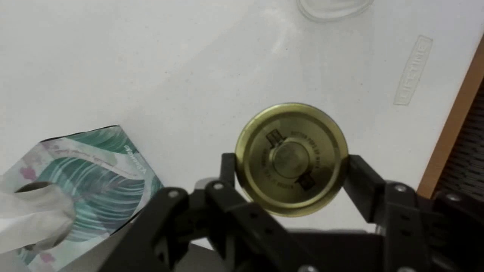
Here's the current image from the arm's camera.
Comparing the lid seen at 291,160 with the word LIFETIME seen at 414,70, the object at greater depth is the word LIFETIME.
